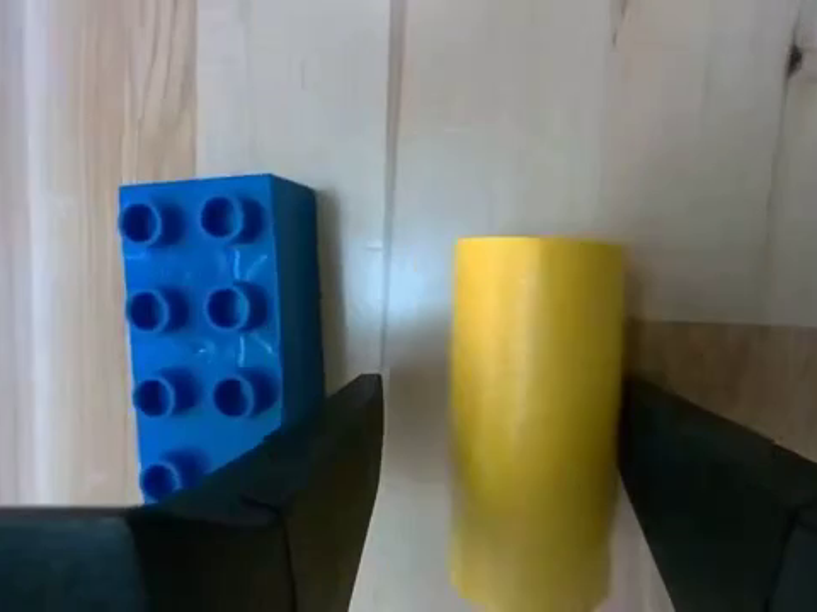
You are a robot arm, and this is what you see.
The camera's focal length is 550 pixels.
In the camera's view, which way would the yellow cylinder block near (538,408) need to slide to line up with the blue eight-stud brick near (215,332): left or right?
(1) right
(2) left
(2) left
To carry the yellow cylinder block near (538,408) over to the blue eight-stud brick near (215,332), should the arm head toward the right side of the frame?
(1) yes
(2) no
(2) no
